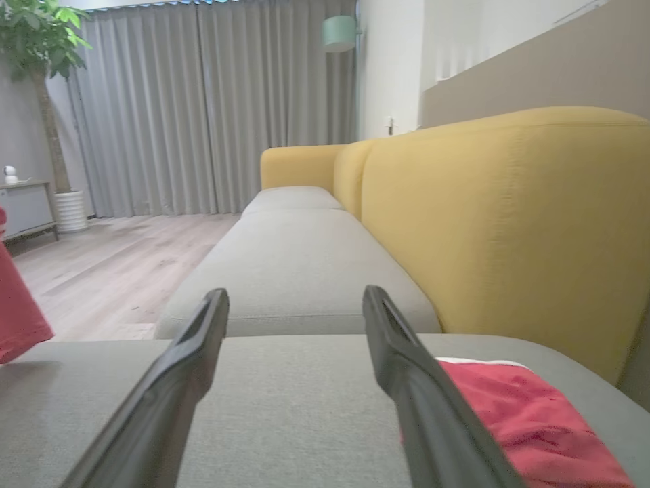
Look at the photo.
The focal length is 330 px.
| farther one between the potted plant at pixel (32,41) and the yellow backrest at pixel (508,224) | The potted plant |
| camera distance the surface at (296,354) minus the surface at (613,445) | 11.5 cm |
| the surface at (617,278) z distance from camera | 55.8 cm |
| depth diff the surface at (367,131) - the surface at (506,118) | 243.9 cm |
